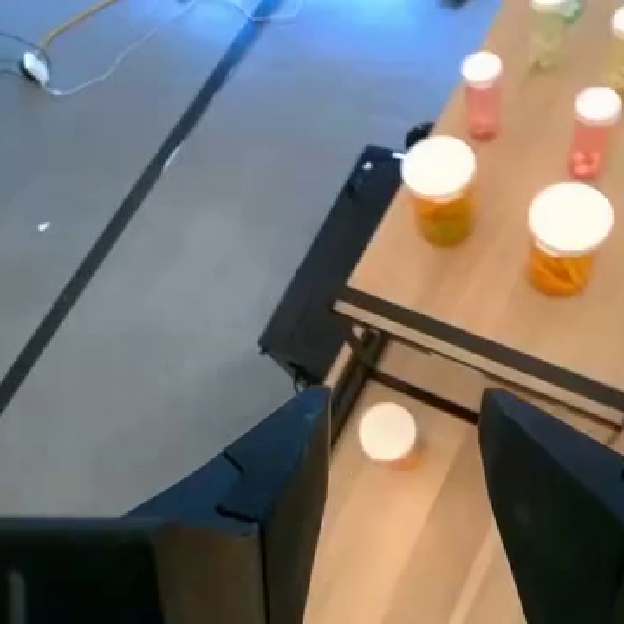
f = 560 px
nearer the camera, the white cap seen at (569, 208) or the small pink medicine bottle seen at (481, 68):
The white cap
